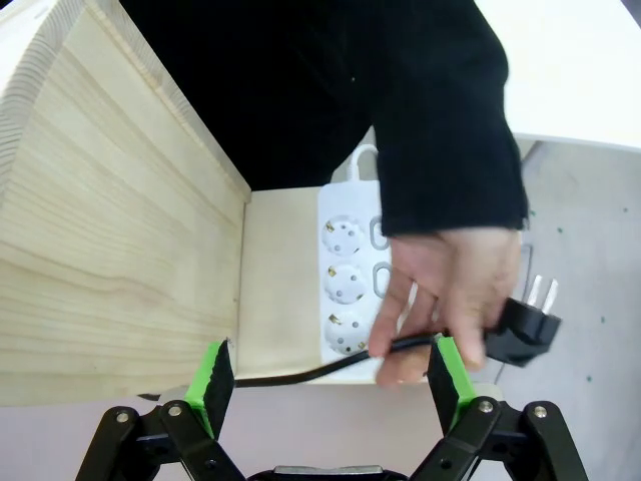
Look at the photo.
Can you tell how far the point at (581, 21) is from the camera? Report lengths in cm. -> 49.5
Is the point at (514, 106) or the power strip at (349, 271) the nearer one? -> power strip at (349, 271)
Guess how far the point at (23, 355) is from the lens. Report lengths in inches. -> 3.9
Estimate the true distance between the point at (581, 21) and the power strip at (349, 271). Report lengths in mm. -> 730
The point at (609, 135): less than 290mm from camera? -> No
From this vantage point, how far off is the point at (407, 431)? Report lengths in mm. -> 345
